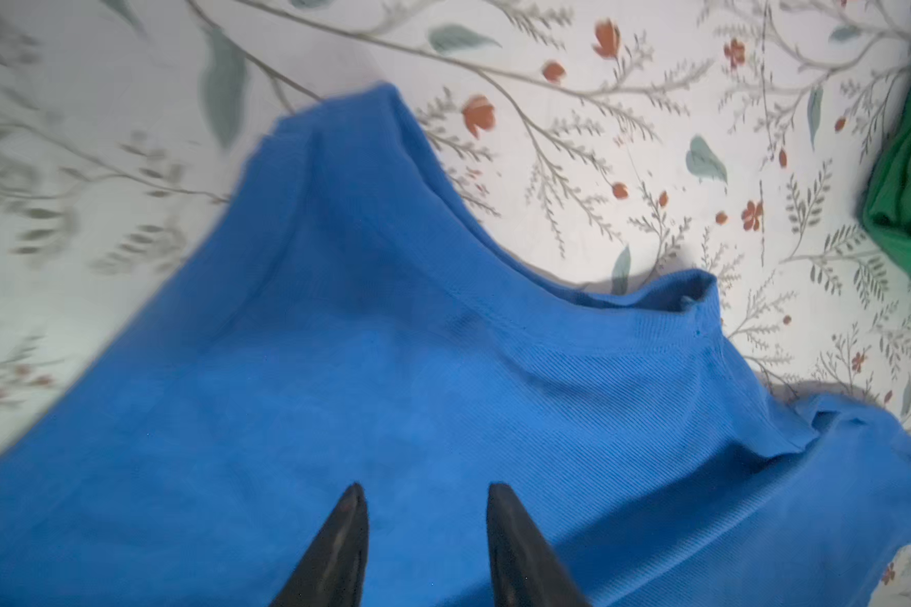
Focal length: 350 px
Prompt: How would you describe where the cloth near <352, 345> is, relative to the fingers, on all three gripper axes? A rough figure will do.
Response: Left: 1in / up: 1in / forward: 2in.

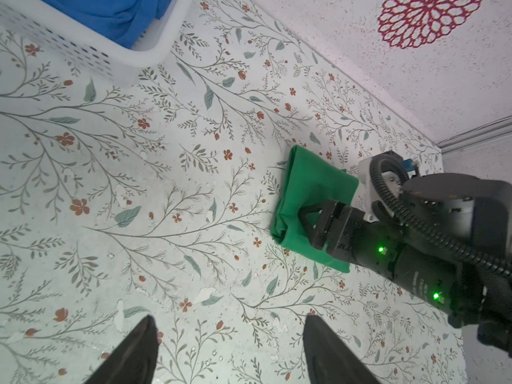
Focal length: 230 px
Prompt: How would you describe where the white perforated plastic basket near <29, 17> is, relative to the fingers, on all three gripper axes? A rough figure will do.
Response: Left: 6in / up: 5in / forward: 6in.

